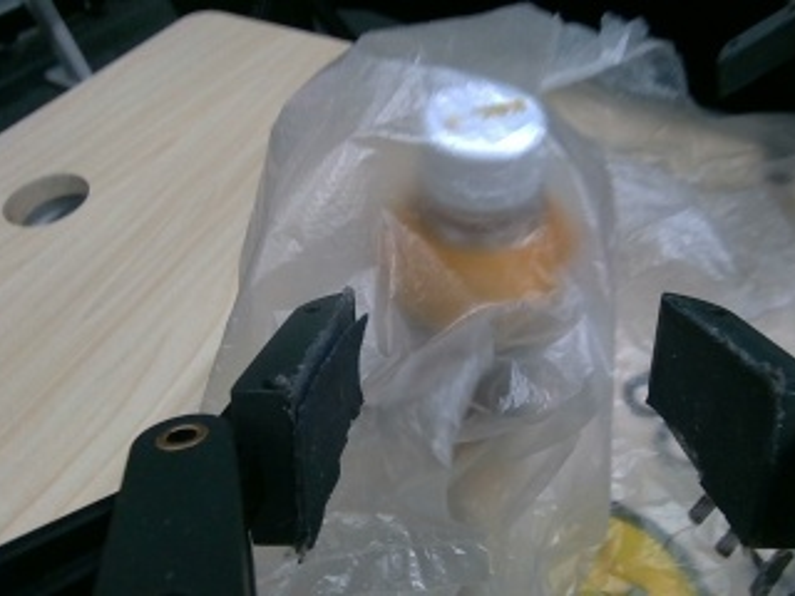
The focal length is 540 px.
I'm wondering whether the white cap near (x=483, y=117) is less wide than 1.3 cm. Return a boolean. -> False
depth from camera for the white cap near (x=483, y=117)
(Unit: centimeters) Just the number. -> 12.2
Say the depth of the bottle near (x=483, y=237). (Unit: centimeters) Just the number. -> 13.3
